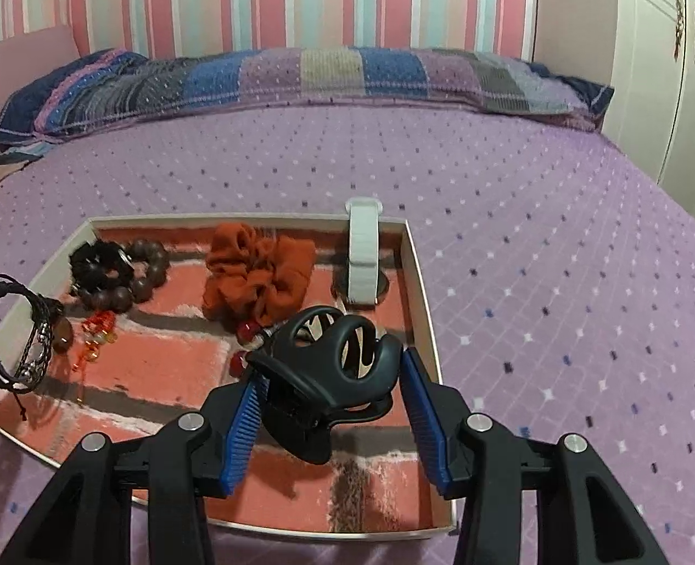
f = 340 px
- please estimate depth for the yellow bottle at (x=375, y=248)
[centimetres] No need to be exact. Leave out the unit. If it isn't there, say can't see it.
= can't see it
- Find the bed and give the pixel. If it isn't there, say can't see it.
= (x=549, y=233)
